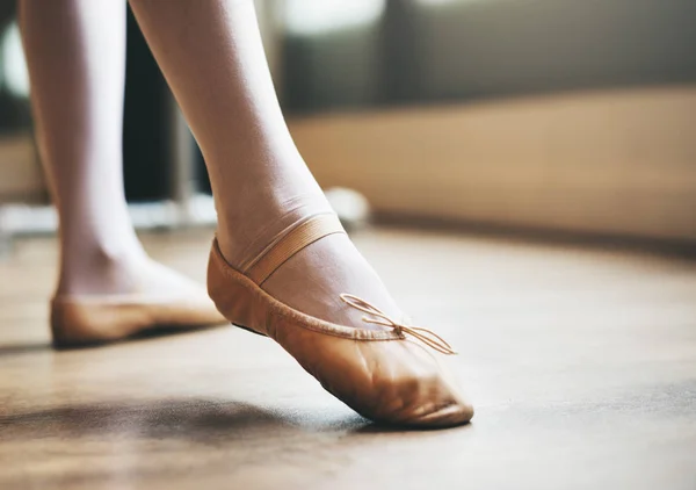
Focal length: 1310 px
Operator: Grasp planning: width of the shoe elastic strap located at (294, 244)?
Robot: 1.4 cm
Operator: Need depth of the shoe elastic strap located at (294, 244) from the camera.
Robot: 88.6 cm
